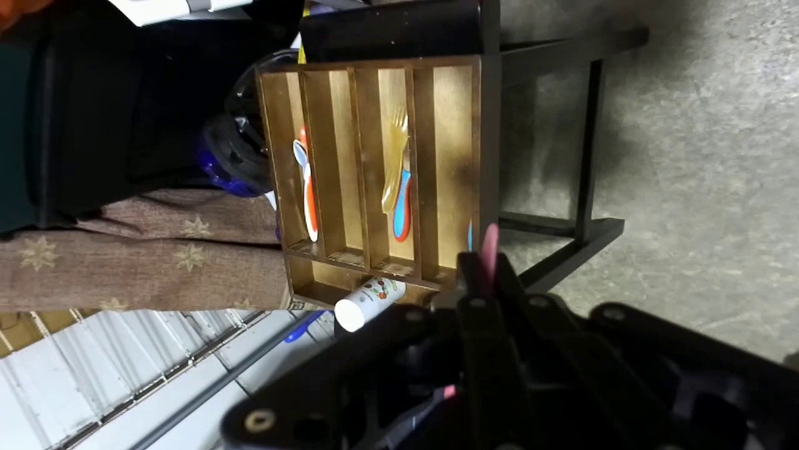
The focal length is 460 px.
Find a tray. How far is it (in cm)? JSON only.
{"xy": [387, 63], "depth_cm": 46.5}
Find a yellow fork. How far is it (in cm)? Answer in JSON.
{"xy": [395, 163], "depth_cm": 52.0}
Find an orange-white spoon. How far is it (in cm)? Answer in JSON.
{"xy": [310, 203], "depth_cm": 59.1}
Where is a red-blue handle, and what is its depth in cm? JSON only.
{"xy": [401, 209], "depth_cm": 52.5}
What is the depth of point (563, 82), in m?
1.04
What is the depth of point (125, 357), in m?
1.26
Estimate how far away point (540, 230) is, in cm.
105.8
